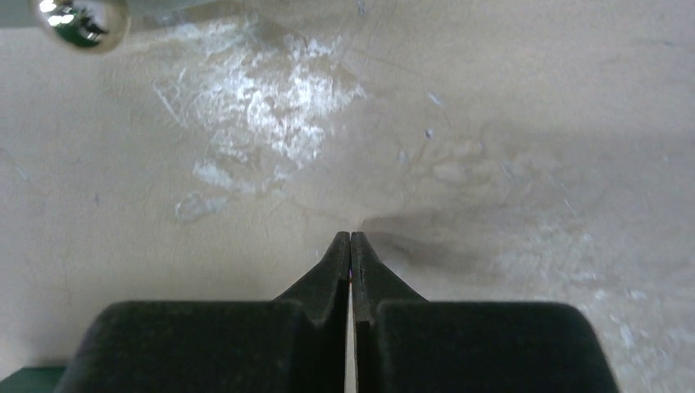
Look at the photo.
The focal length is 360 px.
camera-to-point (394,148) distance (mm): 145
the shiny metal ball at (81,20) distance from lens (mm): 95
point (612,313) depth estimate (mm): 141
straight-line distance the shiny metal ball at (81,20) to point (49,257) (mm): 189
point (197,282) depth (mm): 192
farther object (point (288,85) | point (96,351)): point (288,85)
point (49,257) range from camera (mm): 218
